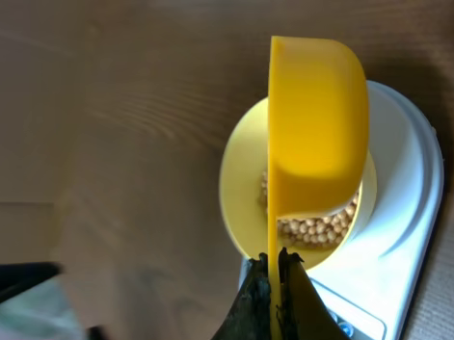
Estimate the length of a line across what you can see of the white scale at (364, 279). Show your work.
True span ≈ 16.2 cm
Edges: (348, 325), (415, 106)
Apparent span = √((415 - 348)² + (325 - 106)²) = 229 px
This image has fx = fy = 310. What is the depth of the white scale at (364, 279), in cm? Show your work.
Depth = focal length × true span / apparent span = 310 × 16.2 / 229 = 21.9 cm
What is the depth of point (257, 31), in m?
0.355
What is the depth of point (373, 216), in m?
0.205
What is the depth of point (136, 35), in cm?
59.3
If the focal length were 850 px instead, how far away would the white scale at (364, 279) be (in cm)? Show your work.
Depth = focal length × true span / apparent span = 850 × 16.2 / 229 = 60.1 cm
